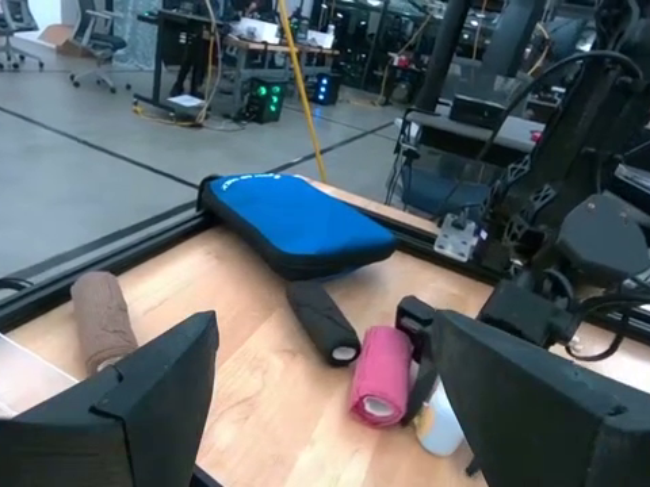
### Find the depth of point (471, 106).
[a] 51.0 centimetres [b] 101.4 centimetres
[b]

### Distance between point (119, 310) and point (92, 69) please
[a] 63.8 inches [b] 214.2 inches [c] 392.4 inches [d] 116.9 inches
[b]

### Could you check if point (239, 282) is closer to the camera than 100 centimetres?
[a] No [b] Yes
[b]

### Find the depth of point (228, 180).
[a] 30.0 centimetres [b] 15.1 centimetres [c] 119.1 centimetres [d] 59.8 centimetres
[d]

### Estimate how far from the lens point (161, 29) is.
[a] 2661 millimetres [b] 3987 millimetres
[b]

